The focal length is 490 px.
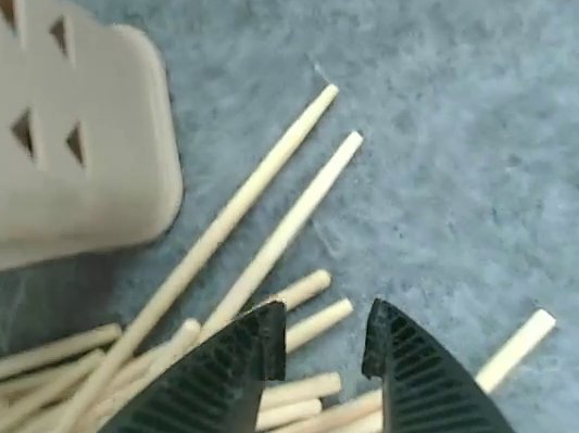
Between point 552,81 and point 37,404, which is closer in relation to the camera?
point 552,81

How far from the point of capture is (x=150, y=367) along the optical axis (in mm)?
161

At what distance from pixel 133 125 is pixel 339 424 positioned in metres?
0.11

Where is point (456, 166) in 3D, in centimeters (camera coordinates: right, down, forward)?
(4.9, -1.5, 14.2)

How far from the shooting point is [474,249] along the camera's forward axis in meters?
0.14

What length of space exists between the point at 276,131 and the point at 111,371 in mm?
92

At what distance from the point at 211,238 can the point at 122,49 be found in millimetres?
62

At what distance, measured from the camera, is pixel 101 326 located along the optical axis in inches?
6.79

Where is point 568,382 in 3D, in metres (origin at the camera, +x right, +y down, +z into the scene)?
(0.078, 0.047, 0.133)

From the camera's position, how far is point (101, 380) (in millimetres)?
158

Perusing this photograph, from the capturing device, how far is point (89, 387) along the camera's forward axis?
0.16 meters

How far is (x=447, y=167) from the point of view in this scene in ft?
0.47

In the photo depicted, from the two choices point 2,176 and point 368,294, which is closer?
point 2,176

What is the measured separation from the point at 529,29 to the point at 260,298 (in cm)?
11.3

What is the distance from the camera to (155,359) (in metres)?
0.16

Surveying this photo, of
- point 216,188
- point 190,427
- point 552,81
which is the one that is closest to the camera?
point 190,427

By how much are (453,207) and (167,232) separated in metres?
0.09

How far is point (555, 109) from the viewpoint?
0.443ft

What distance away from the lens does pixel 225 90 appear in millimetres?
162

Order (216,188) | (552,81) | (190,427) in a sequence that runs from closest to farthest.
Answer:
(190,427), (552,81), (216,188)

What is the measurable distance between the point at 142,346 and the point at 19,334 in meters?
0.05

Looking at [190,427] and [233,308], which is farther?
[233,308]

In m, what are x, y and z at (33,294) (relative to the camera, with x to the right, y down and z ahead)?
(-0.091, 0.028, 0.180)
